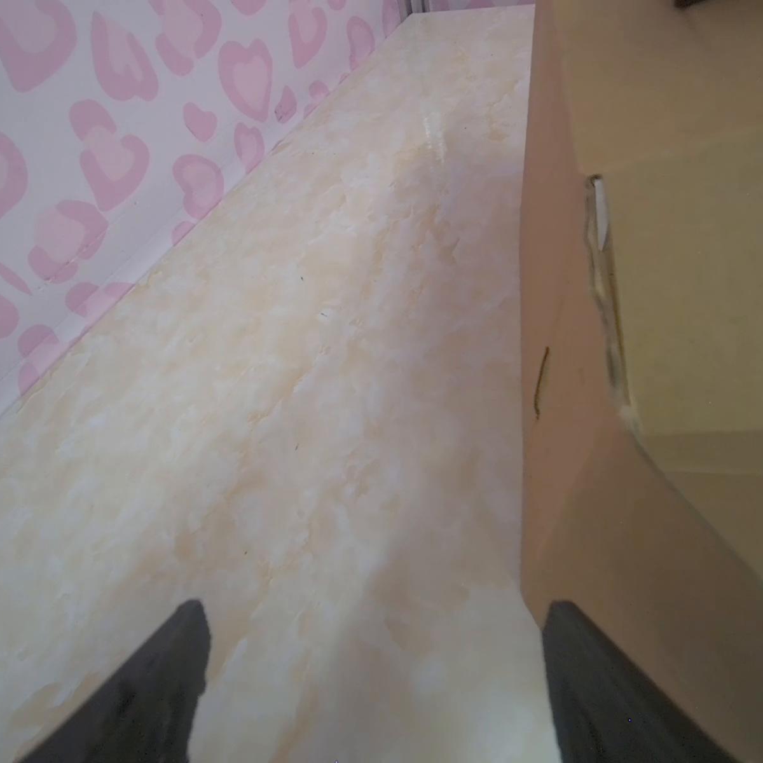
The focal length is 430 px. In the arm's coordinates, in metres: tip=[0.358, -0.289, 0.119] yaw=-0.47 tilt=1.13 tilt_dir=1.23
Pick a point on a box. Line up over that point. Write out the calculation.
Box: pixel (760, 340)
Going straight down, the gripper lands at: (447, 668)
Error right in the image ≈ 0.081 m
Error up in the image ≈ 0.035 m
Image right, in the arm's axes = (cos(yaw), sin(yaw)) = (cos(-0.47), sin(-0.47)) = (0.892, -0.453)
Image up, in the arm's axes = (-sin(yaw), cos(yaw)) = (0.453, 0.892)
Move = error right × image right + error up × image up = 0.081 × (0.892, -0.453) + 0.035 × (0.453, 0.892) = (0.088, -0.005) m
Goal = tip + move = (0.358, -0.289) + (0.088, -0.005) = (0.446, -0.294) m
Length of the move = √(0.088² + (-0.005)²) = 0.088 m
Lined up to begin with (within 0.02 m)? 0.088 ≥ 0.02, so no
